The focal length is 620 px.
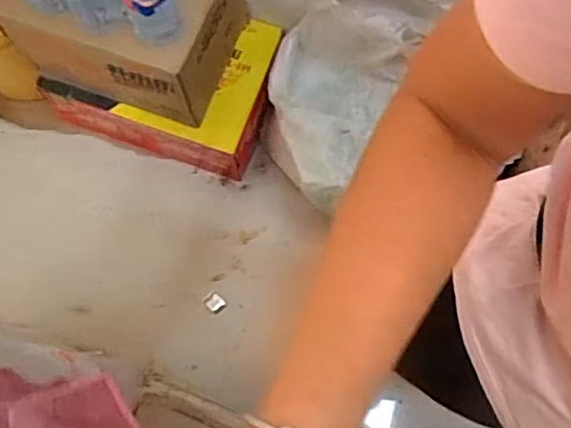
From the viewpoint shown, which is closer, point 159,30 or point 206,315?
point 159,30

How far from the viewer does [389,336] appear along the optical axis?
0.304 metres

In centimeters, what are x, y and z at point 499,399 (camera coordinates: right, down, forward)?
(14.8, 12.8, 43.7)

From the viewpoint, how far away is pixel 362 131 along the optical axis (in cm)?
113.8

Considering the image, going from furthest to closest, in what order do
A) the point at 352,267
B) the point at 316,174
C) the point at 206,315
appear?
the point at 206,315, the point at 316,174, the point at 352,267

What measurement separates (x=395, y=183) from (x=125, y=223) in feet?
3.872

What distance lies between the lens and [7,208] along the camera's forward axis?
57.31 inches

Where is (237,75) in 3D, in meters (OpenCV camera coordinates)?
(-0.101, -0.290, 1.285)

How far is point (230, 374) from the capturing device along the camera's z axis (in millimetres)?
1346

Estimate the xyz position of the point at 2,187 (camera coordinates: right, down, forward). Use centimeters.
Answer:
(-66.4, -6.4, 146.2)

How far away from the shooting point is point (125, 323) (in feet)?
4.441

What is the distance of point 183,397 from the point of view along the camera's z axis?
1.203m

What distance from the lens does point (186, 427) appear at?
1133 millimetres

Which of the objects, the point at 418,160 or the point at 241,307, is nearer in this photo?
the point at 418,160

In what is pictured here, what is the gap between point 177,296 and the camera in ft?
4.542

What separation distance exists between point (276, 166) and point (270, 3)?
1.217 ft

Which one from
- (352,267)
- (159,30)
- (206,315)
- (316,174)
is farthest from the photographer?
(206,315)

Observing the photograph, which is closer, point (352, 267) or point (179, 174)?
point (352, 267)

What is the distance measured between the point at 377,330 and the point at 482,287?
0.509 ft

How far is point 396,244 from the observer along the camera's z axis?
302 mm

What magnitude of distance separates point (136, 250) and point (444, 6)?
836mm

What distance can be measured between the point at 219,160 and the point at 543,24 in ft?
3.738

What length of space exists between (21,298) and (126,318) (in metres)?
0.239
